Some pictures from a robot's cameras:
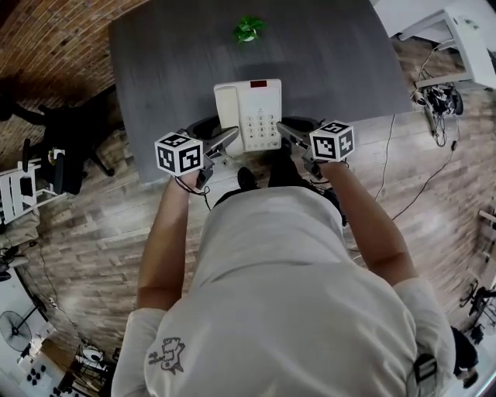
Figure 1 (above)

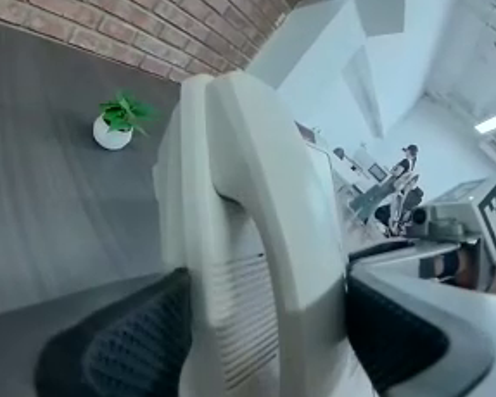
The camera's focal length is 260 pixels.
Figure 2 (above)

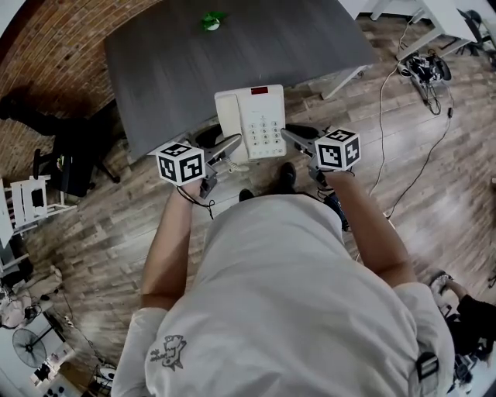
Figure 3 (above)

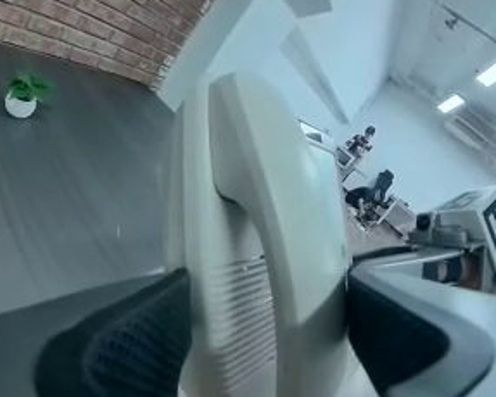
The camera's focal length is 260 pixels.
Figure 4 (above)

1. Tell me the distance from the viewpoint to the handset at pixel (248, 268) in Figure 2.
4.7 in
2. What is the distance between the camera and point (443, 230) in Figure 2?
8.5 in
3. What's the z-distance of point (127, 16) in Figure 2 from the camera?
22.5 in
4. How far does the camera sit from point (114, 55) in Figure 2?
25.5 in
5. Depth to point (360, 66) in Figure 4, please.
109.7 in
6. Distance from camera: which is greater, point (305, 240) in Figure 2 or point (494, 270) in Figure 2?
point (494, 270) in Figure 2
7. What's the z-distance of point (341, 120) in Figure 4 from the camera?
172.3 in
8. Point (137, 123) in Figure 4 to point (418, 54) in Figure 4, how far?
181.3 in
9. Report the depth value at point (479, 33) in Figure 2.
79.3 in
